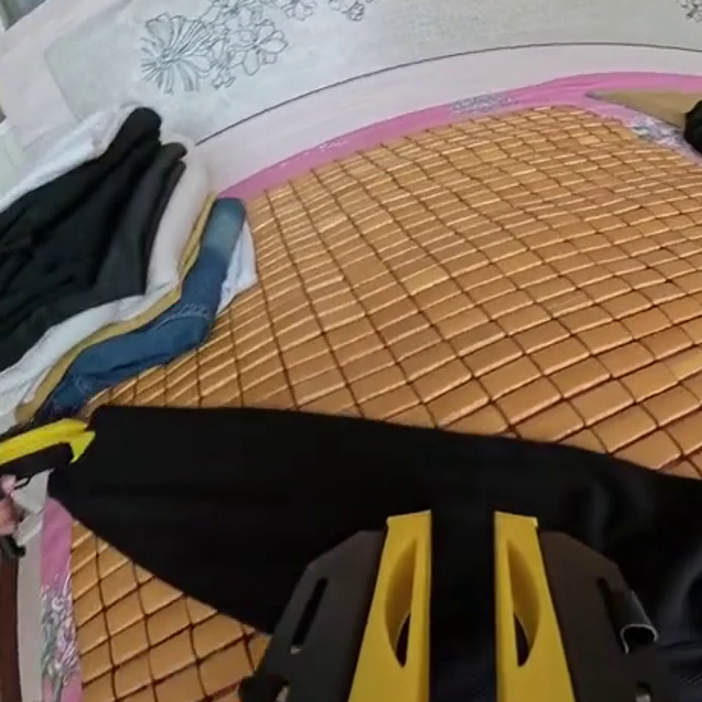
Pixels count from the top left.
camera to the spot at pixel (x=104, y=678) distance pls about 237 millimeters
At what distance from the camera does the spot at pixel (x=136, y=696) appear? about 218 millimeters
For this image, determine the depth of the spot at pixel (x=547, y=352). about 305 millimeters
For the spot at pixel (x=221, y=553) and the spot at pixel (x=206, y=372), whose distance to the camera is larger? the spot at pixel (x=206, y=372)
